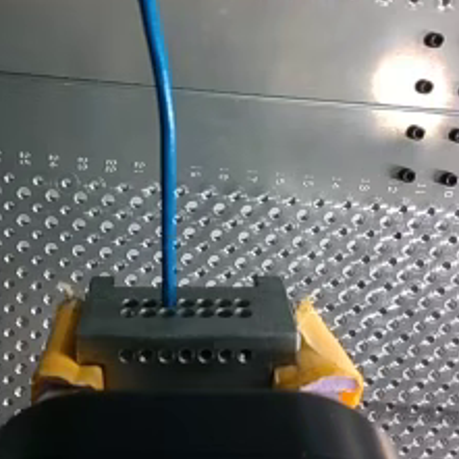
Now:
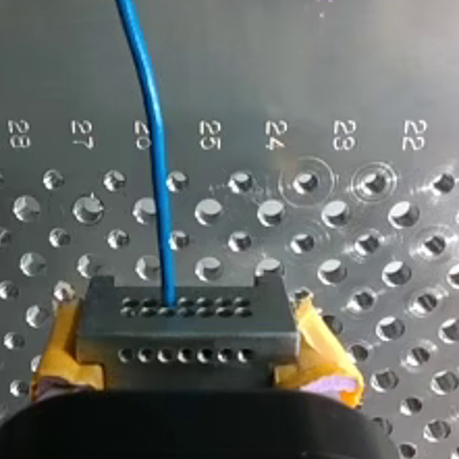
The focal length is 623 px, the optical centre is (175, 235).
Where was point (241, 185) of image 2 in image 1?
[38, 182]
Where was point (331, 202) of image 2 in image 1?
[78, 192]
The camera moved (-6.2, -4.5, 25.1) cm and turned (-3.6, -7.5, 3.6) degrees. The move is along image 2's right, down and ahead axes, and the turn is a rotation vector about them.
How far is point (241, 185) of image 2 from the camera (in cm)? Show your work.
Same point in image 1: (38, 182)
Lens distortion: small
Without the rotation = (38, 182) rotated by (3.6, 7.5, -3.6) degrees = (117, 150)
Parallax in x = 117 − 241 = -124 px
Pixels from centre = 117 − 175 = -58 px
Depth = (focal length × move right − pixels from centre × move ahead) ÷ parallax = (623 × (-6.2) − (-58) × 25.1) ÷ (-124) = (-3862.6 − (-1455.8)) ÷ (-124) = -2406.8 ÷ (-124) = 19.4 cm
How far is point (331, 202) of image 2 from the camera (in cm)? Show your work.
Same point in image 1: (78, 192)
Lens distortion: small
Without the rotation = (78, 192) rotated by (3.6, 7.5, -3.6) degrees = (156, 157)
Parallax in x = 156 − 331 = -175 px
Pixels from centre = 156 − 175 = -19 px
Depth = (focal length × move right − pixels from centre × move ahead) ÷ parallax = (623 × (-6.2) − (-19) × 25.1) ÷ (-175) = (-3862.6 − (-476.9)) ÷ (-175) = -3385.7 ÷ (-175) = 19.3 cm
